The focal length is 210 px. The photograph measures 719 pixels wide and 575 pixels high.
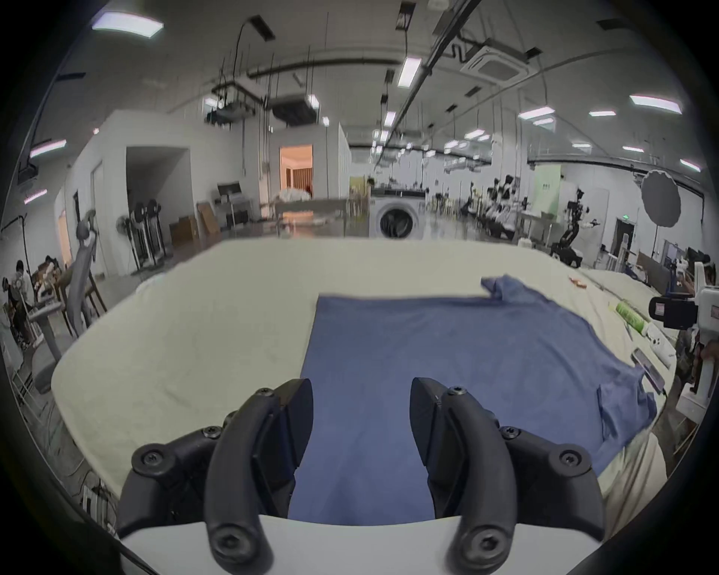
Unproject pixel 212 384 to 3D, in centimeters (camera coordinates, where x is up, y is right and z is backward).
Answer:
(-14.8, -22.7, -25.3)

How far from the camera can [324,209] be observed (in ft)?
6.843

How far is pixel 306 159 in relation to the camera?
6.197 m

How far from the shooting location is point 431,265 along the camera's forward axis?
2.384 ft

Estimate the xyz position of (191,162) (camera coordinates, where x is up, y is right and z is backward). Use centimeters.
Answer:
(311.2, -417.0, -353.1)

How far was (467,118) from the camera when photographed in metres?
5.803

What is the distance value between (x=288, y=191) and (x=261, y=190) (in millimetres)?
4949

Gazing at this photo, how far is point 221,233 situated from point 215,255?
504.2 centimetres

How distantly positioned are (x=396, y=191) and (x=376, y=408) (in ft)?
6.996

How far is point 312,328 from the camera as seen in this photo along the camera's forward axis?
1.297ft

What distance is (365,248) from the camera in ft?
3.006

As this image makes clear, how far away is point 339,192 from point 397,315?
272.13 inches

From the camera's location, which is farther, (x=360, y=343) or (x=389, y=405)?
(x=360, y=343)

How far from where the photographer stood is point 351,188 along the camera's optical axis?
7.067 m

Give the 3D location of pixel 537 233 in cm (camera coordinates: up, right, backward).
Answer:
(153.3, 499.6, -448.6)

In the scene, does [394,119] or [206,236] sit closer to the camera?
[206,236]

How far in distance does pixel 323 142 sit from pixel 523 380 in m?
7.479

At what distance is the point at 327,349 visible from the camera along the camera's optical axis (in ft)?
1.147

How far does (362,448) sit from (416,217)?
7.304 ft

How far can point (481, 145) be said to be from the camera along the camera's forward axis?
6152mm

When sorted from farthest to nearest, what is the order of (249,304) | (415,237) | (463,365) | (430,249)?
1. (415,237)
2. (430,249)
3. (249,304)
4. (463,365)

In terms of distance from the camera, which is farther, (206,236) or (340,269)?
(206,236)

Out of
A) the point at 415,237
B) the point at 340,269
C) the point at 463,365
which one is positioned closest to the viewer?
the point at 463,365
